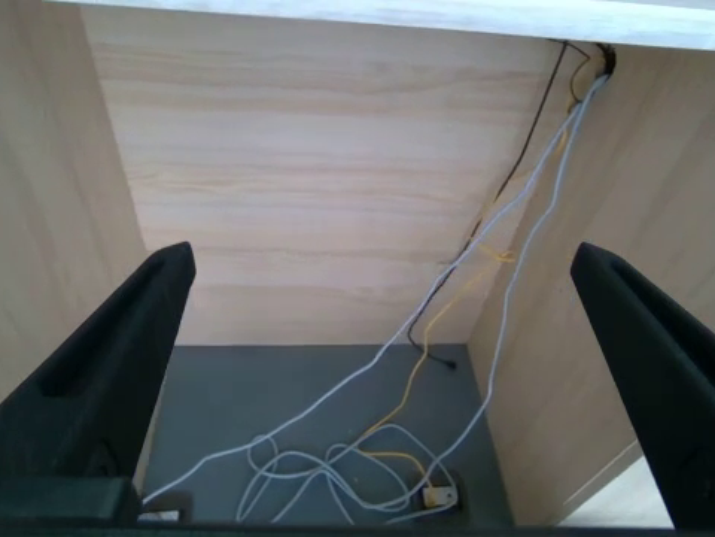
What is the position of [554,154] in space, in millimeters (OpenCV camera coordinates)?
(330, -188, 829)

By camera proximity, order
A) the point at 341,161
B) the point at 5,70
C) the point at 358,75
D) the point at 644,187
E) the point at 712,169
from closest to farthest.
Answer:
1. the point at 5,70
2. the point at 712,169
3. the point at 644,187
4. the point at 358,75
5. the point at 341,161

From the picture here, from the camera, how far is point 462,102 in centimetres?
77.7

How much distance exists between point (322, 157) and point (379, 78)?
0.514 ft

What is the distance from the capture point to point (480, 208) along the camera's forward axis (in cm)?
92.2

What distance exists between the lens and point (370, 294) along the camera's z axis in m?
1.07

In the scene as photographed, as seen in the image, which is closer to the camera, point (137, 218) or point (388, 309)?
point (137, 218)

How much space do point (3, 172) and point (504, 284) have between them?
0.86 meters

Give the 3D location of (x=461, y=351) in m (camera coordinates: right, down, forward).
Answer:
(0.252, 0.205, 1.195)

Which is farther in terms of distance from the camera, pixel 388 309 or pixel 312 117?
pixel 388 309

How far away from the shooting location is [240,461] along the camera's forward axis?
991 mm

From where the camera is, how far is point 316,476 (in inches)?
38.98

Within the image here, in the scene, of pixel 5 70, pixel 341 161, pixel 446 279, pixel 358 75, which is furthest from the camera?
pixel 446 279

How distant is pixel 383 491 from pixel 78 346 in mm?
1004

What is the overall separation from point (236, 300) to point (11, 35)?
63.9 centimetres

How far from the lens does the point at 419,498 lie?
98.3 cm

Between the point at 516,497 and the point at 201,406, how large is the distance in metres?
0.68

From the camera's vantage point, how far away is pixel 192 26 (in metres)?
0.66

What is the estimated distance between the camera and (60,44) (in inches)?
22.91

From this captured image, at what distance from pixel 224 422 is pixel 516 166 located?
77.2 cm

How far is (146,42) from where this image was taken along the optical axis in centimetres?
66.2

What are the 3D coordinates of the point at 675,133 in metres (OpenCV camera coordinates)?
(0.384, -0.162, 0.600)

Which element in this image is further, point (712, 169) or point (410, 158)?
point (410, 158)
